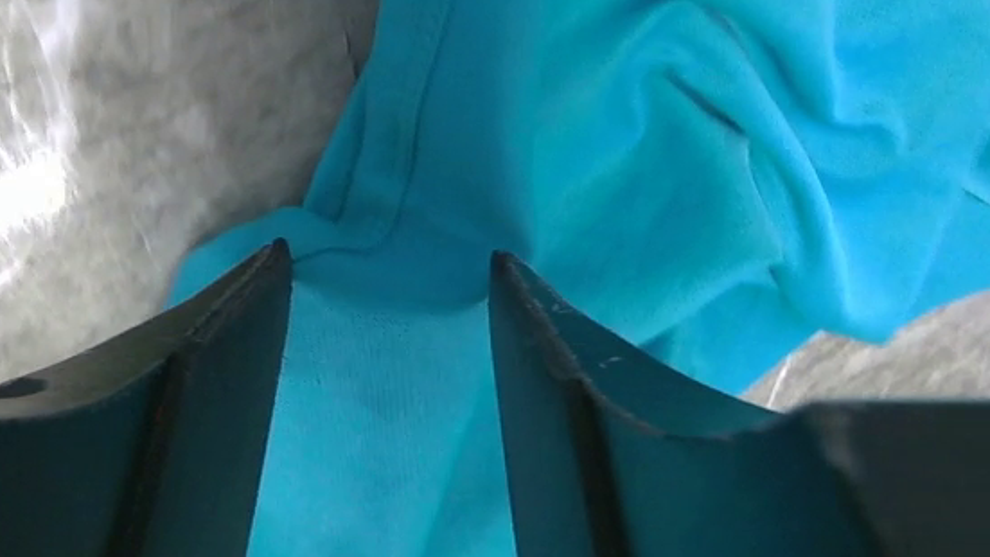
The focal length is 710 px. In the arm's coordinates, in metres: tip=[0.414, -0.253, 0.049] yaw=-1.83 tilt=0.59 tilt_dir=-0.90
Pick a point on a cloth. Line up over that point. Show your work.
Cloth: pixel (680, 69)
Going straight down, the gripper lands at: (370, 238)
Gap right in the picture ≈ 0.087 m
Gap up in the picture ≈ 0.029 m
Picture right, in the arm's axes = (cos(yaw), sin(yaw)) = (cos(-1.83), sin(-1.83)) = (-0.256, -0.967)
Picture up, in the arm's axes = (-sin(yaw), cos(yaw)) = (0.967, -0.256)
Move = gap right · picture right + gap up · picture up = 0.087 · (-0.256, -0.967) + 0.029 · (0.967, -0.256) = (0.006, -0.092) m
Target = tip + move = (0.414, -0.253) + (0.006, -0.092) = (0.420, -0.345) m
Length of the move = √(0.006² + (-0.092)²) = 0.092 m
Already lined up (within 0.02 m)? 0.092 ≥ 0.02, so no
